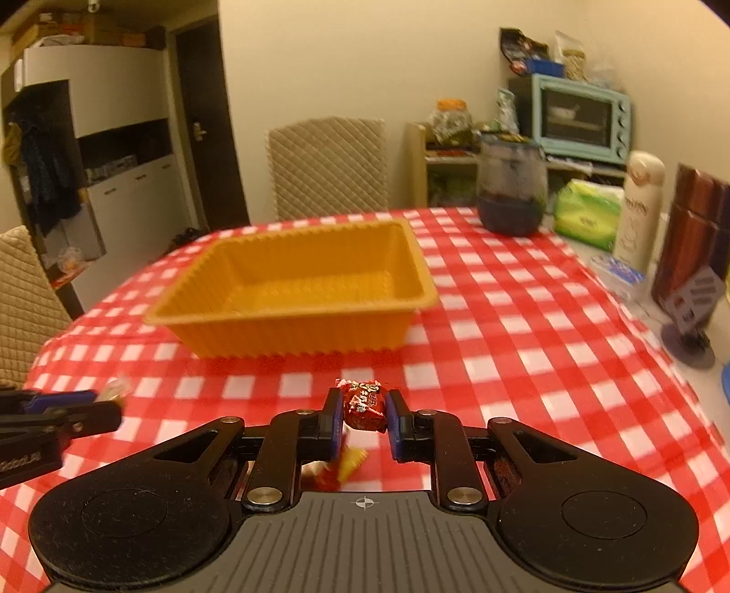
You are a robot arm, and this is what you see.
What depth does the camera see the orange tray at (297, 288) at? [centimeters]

43.4 centimeters

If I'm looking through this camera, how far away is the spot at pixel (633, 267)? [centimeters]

38.7 centimeters

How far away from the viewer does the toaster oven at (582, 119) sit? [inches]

36.0 inches

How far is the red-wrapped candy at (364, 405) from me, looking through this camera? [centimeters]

12.4 centimeters

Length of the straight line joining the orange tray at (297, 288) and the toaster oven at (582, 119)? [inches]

48.3 inches

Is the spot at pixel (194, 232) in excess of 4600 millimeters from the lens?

No

